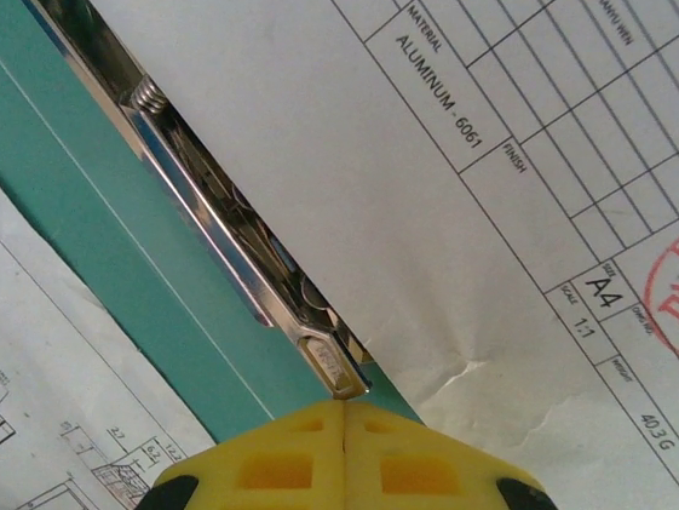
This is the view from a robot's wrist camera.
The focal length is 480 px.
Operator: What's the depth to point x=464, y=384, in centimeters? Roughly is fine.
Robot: Close to 9 centimeters.
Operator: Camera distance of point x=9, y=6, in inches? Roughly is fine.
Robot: Roughly 4 inches from the viewpoint.
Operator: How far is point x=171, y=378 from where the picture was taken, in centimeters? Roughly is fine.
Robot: The camera is 12 centimeters from point x=171, y=378.
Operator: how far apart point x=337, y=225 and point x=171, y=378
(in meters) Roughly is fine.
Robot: roughly 0.07 meters
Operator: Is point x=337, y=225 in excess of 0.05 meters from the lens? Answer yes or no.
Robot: yes
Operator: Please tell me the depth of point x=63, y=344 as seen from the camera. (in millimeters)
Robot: About 128 millimeters.
